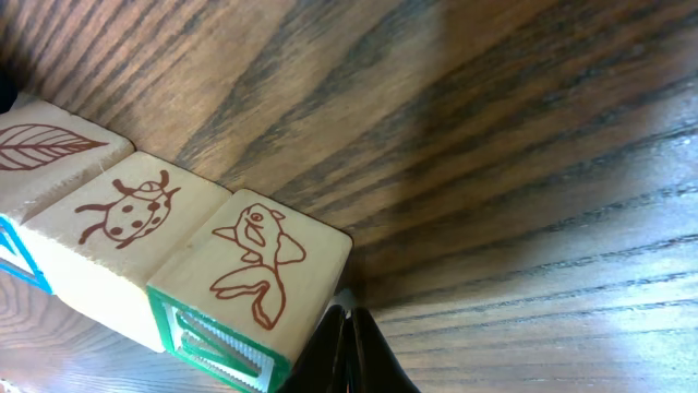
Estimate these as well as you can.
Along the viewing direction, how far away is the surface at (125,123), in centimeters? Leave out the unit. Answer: 8.7
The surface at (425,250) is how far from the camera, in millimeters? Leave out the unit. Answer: 77
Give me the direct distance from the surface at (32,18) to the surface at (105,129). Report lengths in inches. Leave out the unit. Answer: 1.0
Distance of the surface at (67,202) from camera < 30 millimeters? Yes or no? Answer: No
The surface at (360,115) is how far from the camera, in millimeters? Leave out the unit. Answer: 63
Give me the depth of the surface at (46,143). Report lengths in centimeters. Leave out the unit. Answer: 8.3
